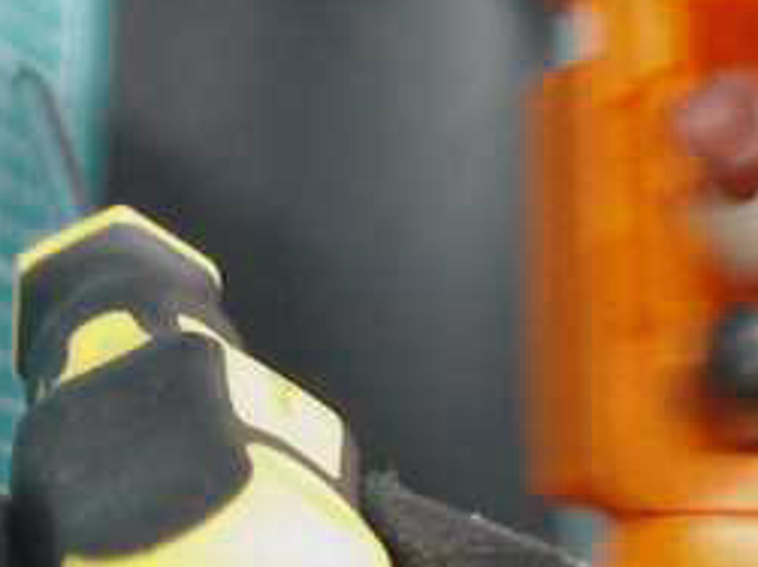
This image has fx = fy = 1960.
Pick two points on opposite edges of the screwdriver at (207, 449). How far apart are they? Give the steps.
Physical size ≈ 2.5 cm
Endpoints: (16, 449), (354, 449)
Size in the image = 354 − 16 = 338 px
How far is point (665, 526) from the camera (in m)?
0.308
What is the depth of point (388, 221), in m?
0.573
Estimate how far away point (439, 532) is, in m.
0.136
